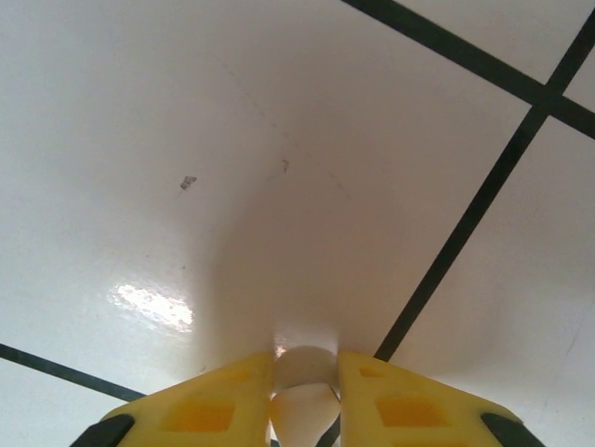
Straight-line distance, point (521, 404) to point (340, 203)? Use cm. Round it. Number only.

7

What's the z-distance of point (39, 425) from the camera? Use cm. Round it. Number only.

10

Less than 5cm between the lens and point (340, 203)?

no

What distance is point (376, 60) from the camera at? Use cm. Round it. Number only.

7

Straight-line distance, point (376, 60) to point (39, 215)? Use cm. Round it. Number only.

7

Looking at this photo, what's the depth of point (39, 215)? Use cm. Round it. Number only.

8

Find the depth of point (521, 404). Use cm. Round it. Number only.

10

